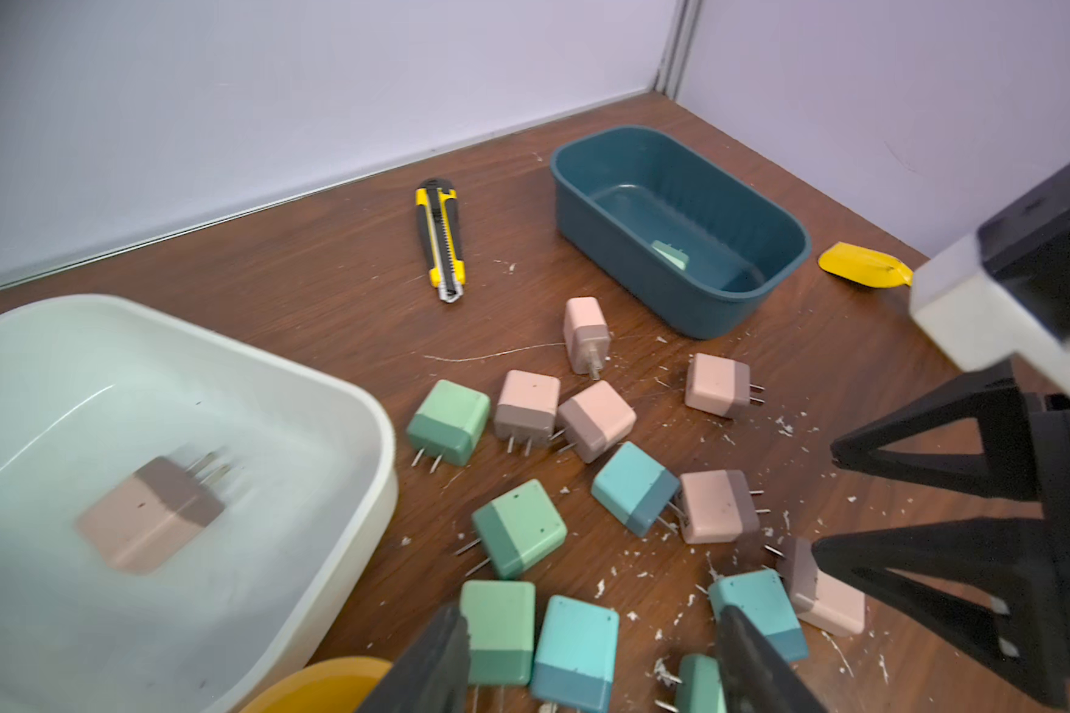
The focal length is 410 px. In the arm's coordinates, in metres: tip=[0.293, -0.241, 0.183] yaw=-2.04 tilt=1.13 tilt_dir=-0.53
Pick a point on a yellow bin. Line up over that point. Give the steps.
Yellow bin: at (330, 686)
Spot straight below the gripper: (549, 670)
Offset right in the image ≈ -0.092 m
Offset up in the image ≈ -0.007 m
Image right, in the arm's axes = (cos(yaw), sin(yaw)) = (cos(-2.04), sin(-2.04)) = (-0.452, -0.892)
Image up, in the arm's axes = (-sin(yaw), cos(yaw)) = (0.892, -0.452)
Move = offset right × image right + offset up × image up = -0.092 × (-0.452, -0.892) + (-0.007) × (0.892, -0.452) = (0.035, 0.085) m
Goal = tip + move = (0.293, -0.241) + (0.035, 0.085) = (0.328, -0.156) m
Distance to move = √(0.035² + 0.085²) = 0.092 m
Lined up before the move (within 0.02 m)? 0.092 ≥ 0.02, so no
